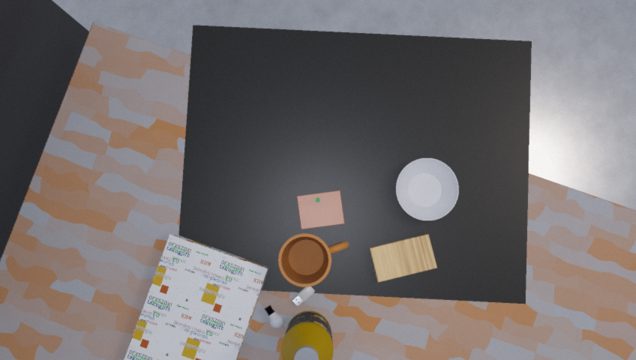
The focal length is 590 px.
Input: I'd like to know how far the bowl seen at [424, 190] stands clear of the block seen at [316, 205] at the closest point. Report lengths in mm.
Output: 83mm.
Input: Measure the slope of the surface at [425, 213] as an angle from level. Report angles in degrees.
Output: 46°.
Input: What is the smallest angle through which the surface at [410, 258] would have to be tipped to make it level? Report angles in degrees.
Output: 0°.
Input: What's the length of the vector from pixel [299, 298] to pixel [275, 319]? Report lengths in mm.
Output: 47mm.
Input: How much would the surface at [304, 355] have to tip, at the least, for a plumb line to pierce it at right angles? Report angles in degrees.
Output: 0°.
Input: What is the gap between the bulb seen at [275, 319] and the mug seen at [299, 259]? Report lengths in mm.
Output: 55mm.
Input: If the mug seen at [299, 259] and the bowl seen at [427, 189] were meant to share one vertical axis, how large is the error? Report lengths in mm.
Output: 207mm.
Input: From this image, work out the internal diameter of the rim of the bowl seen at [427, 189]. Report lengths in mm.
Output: 91mm.
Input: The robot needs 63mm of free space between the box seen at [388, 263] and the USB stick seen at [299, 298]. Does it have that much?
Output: Yes.
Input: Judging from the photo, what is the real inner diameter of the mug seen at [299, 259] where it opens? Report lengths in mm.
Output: 66mm.
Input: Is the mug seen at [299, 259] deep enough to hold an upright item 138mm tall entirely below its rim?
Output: No.
